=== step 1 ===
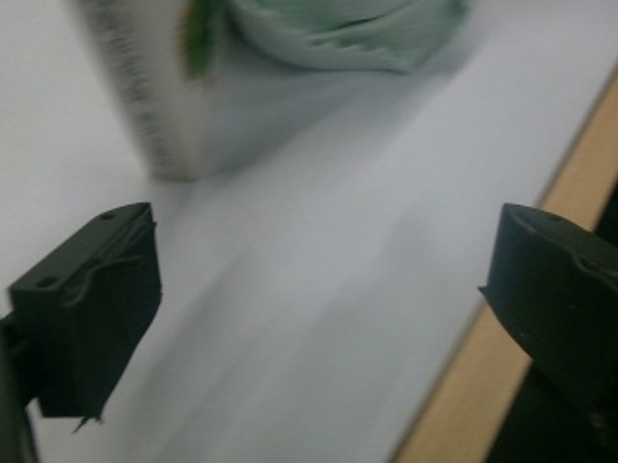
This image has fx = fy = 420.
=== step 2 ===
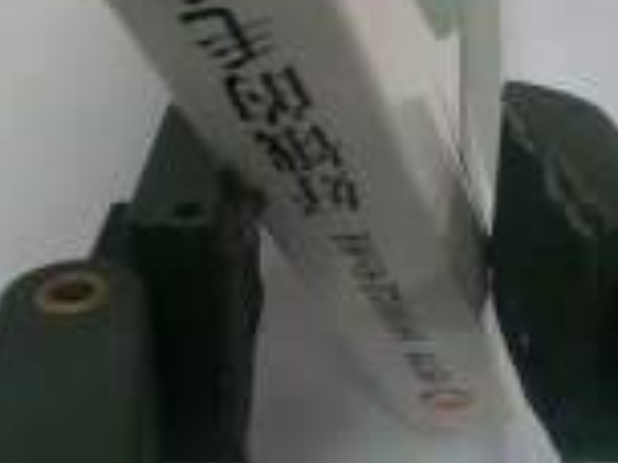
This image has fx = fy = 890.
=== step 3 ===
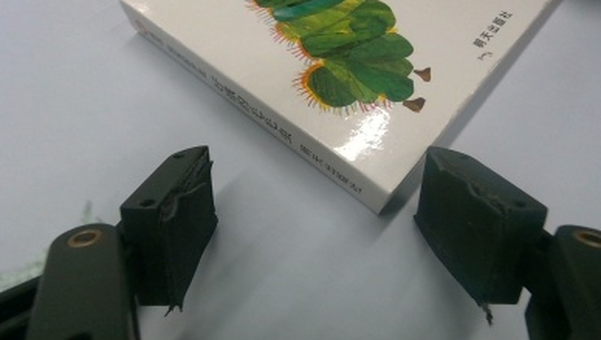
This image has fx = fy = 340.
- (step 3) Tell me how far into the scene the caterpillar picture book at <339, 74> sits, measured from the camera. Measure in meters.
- From where the picture was taken, the caterpillar picture book at <339, 74> is about 0.105 m away.
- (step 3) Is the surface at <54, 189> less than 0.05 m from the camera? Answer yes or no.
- No.
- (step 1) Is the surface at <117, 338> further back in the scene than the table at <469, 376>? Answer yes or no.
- No.
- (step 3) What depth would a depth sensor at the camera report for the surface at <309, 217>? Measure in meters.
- The camera is separated from the surface at <309, 217> by 0.106 m.
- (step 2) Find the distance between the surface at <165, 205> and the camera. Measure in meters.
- The surface at <165, 205> has a depth from the camera of 0.076 m.
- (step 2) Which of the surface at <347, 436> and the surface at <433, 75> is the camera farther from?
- Between the surface at <347, 436> and the surface at <433, 75>, the more distant from the lens is the surface at <347, 436>.
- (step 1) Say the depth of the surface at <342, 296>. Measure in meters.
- The range from the camera to the surface at <342, 296> is 0.125 m.
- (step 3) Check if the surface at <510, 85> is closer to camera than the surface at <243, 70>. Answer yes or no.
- No.
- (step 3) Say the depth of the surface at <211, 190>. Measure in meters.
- The camera sees the surface at <211, 190> at a depth of 0.091 m.
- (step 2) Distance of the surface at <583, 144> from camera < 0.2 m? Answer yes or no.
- Yes.
